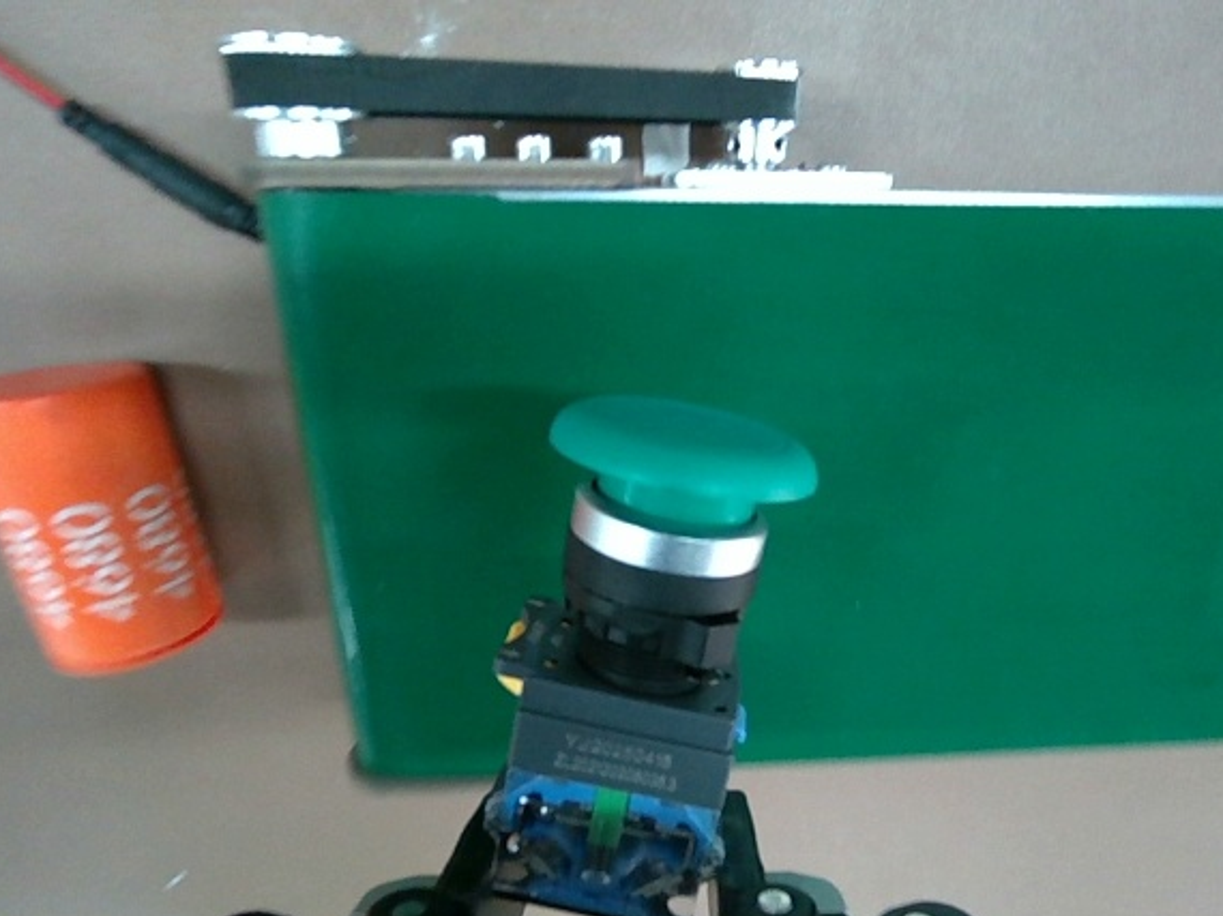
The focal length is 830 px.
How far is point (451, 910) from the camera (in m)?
0.12
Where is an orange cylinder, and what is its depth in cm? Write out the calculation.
Position in the image: (82, 488)
Opposite edges: (47, 371), (135, 667)
Apparent size = sqrt((135 - 47)^2 + (667 - 371)^2) = 309 px
True size ≈ 8.6 cm
Distance = focal length * true size / apparent size = 830 * 8.6 / 309 = 23.1 cm
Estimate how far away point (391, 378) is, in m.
0.19
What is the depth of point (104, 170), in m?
0.22
